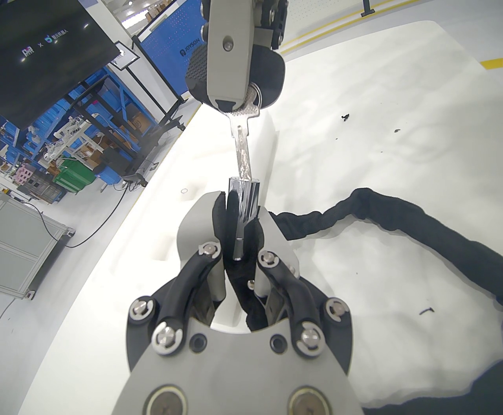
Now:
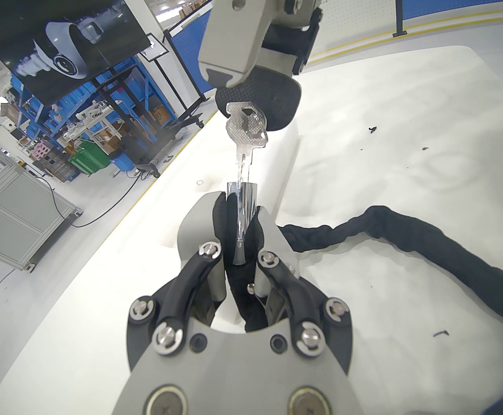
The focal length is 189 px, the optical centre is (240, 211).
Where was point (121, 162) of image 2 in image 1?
[106, 176]
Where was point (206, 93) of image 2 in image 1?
[183, 95]
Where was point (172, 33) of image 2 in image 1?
[140, 38]
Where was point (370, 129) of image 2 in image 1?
[343, 117]
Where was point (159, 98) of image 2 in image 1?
[136, 106]
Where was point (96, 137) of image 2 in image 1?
[77, 154]
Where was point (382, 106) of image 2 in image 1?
[353, 92]
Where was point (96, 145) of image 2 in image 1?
[78, 162]
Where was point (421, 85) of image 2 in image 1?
[389, 66]
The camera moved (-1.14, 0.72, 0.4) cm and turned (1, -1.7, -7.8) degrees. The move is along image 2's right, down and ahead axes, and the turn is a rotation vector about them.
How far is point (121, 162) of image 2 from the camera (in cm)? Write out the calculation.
Same point in image 1: (106, 176)
Lens distortion: small
With the camera's turn undone = (106, 176) rotated by (-1, 1.7, 7.8) degrees = (120, 163)
Shift in x = 120 - 121 = -1 px, too small to triangulate
Estimated depth ≈ 263.8 cm
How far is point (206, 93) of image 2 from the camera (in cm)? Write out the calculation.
Same point in image 1: (183, 95)
Lens distortion: small
With the camera's turn undone = (183, 95) rotated by (-1, 1.7, 7.8) degrees = (205, 94)
Shift in x = 205 - 206 = -1 px, too small to triangulate
Estimated depth ≈ 347.3 cm
